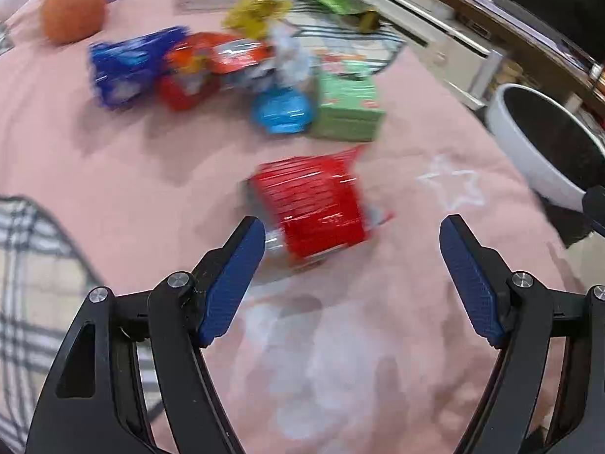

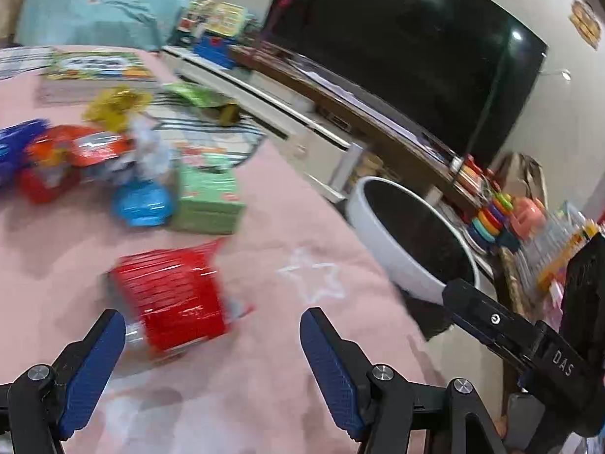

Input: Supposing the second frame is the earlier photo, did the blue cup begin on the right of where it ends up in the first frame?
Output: No
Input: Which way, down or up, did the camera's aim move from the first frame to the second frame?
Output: Up
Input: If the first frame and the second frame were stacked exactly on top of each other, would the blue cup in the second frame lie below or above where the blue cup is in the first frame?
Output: Below
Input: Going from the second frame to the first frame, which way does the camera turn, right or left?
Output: Left
